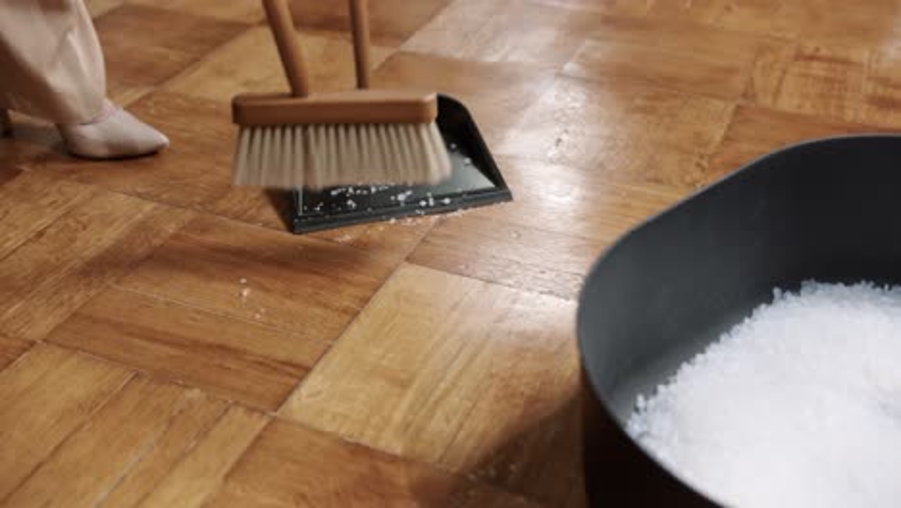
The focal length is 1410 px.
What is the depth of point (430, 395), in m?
1.319
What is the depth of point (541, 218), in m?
1.549
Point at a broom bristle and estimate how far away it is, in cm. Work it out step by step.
Position in the image: (339, 154)
Edge pixels: (235, 158), (447, 154)
Apparent size = sqrt((447 - 235)**2 + (158 - 154)**2) = 212 px
Physical size ~ 21.3 cm
Depth = focal length * physical size / apparent size = 1410 * 21.3 / 212 = 141.7 cm
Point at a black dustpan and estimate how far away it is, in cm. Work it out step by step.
Position in the image: (411, 197)
Edge pixels: (291, 226), (491, 158)
Apparent size = sqrt((491 - 291)**2 + (226 - 158)**2) = 211 px
Physical size ~ 23.7 cm
Depth = focal length * physical size / apparent size = 1410 * 23.7 / 211 = 158.4 cm
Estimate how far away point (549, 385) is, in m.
1.329
